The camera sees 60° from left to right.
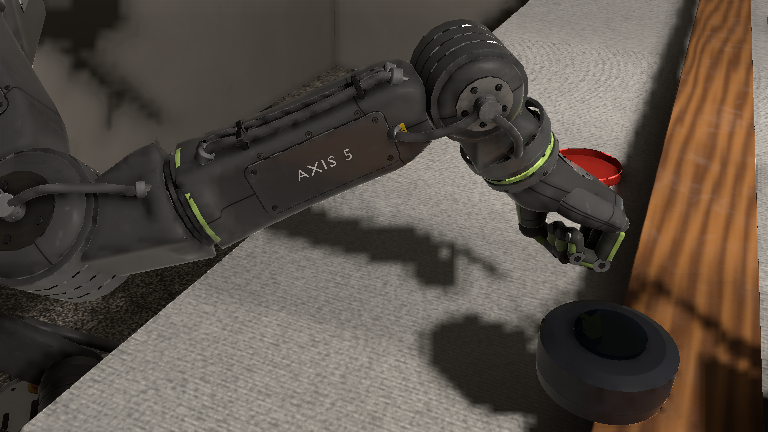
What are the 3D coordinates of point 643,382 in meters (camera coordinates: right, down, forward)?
(0.178, 0.114, 0.457)

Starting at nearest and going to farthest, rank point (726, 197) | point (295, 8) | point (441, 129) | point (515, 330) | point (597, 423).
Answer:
1. point (441, 129)
2. point (597, 423)
3. point (515, 330)
4. point (726, 197)
5. point (295, 8)

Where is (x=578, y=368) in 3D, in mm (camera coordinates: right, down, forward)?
(137, 107, 467)

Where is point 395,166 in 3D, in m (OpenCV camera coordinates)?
(0.008, -0.033, 0.439)

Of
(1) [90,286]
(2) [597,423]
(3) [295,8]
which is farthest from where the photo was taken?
(3) [295,8]

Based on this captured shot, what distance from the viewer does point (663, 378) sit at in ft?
1.514

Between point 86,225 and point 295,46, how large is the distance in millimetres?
2988

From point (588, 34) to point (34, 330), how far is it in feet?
4.514

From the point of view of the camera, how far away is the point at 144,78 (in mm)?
2397

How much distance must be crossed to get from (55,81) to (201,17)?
0.717 meters

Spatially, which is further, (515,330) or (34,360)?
(34,360)

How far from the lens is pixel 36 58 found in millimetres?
1980

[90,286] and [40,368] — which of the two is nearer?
[90,286]

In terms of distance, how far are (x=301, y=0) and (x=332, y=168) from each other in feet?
9.837

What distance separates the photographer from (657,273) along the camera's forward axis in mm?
681

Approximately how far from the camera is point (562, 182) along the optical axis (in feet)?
1.559

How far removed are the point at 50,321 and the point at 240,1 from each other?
1571mm

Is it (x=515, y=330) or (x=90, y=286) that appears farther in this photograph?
(x=515, y=330)

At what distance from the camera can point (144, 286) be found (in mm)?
1962

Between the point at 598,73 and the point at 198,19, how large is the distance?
1.736 metres

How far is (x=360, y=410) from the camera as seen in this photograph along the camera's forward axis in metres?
0.599

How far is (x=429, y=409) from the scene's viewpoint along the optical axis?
600mm

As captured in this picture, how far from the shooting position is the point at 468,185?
965 millimetres
